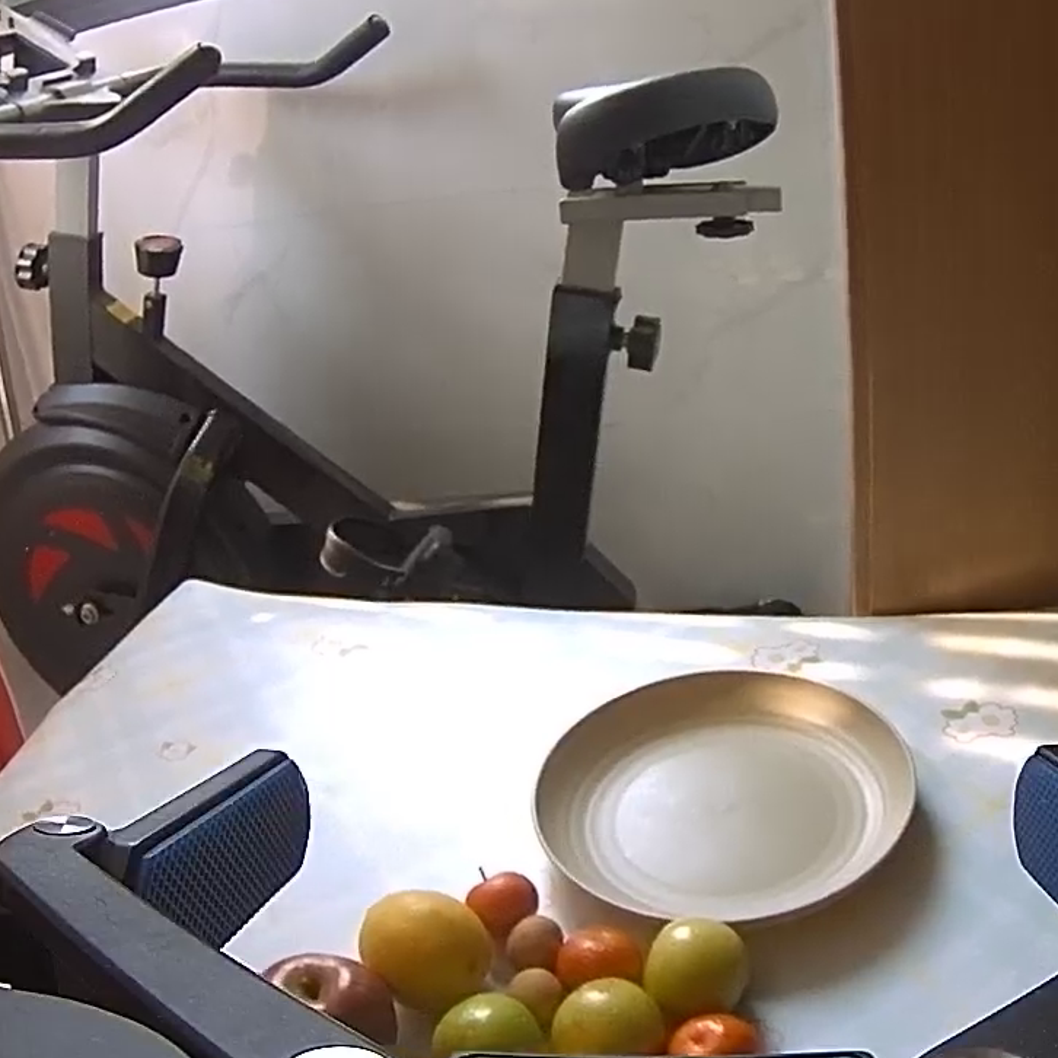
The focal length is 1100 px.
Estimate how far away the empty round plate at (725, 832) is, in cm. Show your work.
True size ≈ 19.6 cm
Edges: (537, 785), (914, 807)
Apparent size = √((914 - 537)² + (807 - 785)²) = 378 px
Depth = focal length × true size / apparent size = 1100 × 19.6 / 378 = 57.0 cm
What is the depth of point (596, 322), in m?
1.02
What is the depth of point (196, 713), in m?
0.67
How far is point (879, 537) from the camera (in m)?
0.73
